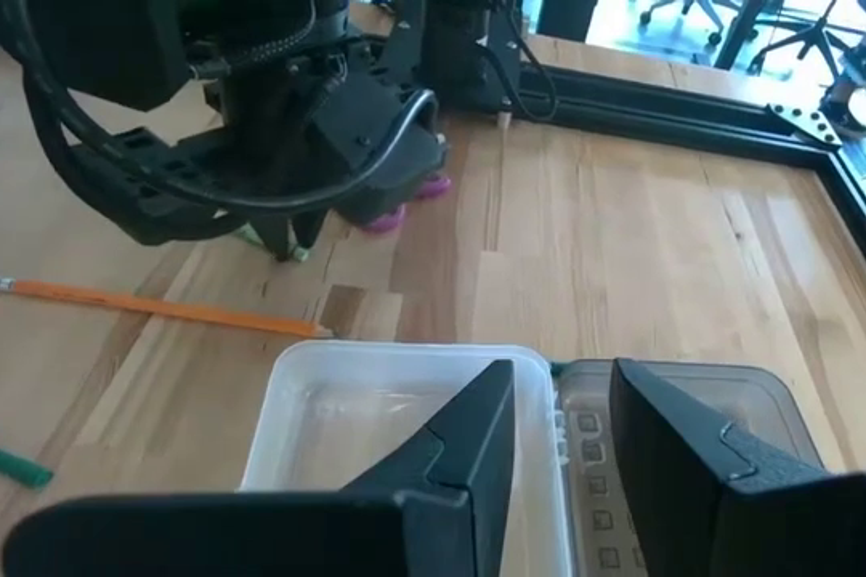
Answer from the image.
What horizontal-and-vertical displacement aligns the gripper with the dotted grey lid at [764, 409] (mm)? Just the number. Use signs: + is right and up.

[+130, -110]

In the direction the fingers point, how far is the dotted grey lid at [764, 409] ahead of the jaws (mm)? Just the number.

153

